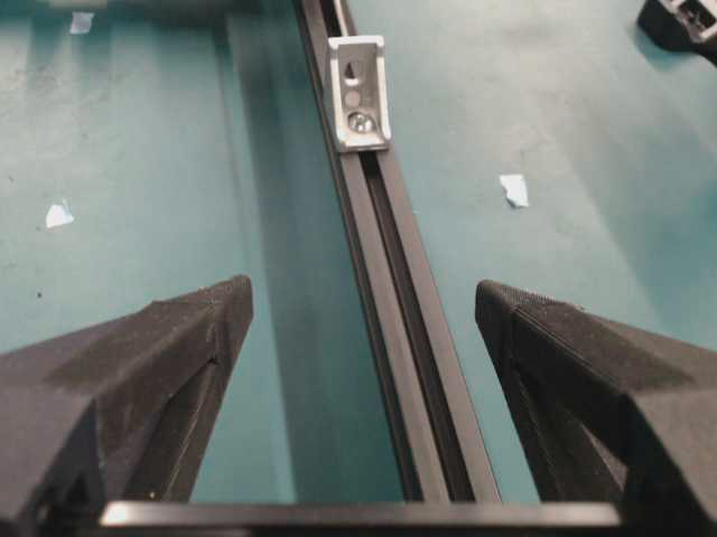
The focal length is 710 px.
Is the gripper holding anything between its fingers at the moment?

No, nothing.

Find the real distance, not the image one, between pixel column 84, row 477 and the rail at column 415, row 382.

11.4 cm

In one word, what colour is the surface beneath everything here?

Teal

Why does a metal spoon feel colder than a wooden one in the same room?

Metal conducts heat away from your hand faster than wood does.

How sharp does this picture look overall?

The picture is a little soft, with fine details slightly blurred.

